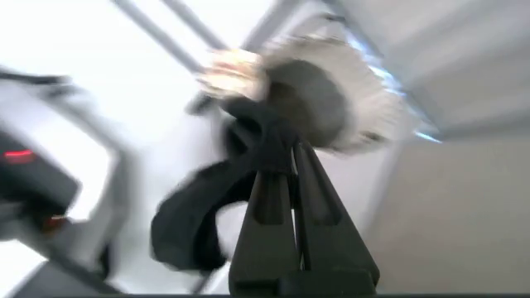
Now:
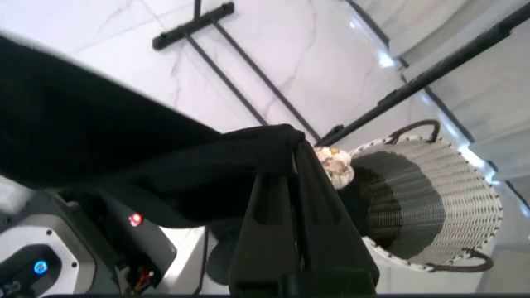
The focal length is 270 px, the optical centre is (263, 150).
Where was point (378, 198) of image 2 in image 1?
[296, 112]
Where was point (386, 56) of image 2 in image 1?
out of view
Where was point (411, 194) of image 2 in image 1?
[323, 101]
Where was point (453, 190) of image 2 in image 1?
[357, 91]
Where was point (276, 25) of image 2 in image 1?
out of view
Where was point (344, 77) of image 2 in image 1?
out of view
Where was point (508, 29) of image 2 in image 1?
out of view
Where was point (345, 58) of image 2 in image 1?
out of view
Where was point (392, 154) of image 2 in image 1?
[302, 61]
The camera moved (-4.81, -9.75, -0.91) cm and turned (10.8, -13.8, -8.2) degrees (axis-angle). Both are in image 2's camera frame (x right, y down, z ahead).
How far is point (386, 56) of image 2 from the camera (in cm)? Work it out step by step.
Match in image 1: out of view, so can't triangulate
Depth by eye ≈ 137.9 cm
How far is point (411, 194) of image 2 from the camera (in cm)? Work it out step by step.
Match in image 1: (323, 101)
Lens distortion: small
With the camera's turn undone = (323, 101) rotated by (-10.8, 13.8, 8.2) degrees = (399, 165)
Parallax in y = 165 - 194 = -29 px
Pixels from centre = 165 - 150 = 15 px
Depth = (focal length × move down - pixels from centre × move ahead) / parallax = (270 × (-9.75) - 15 × (-0.91)) / (-29) = (-2632.5 - (-13.65)) / (-29) = -2618.85 / (-29) = 90.3 cm
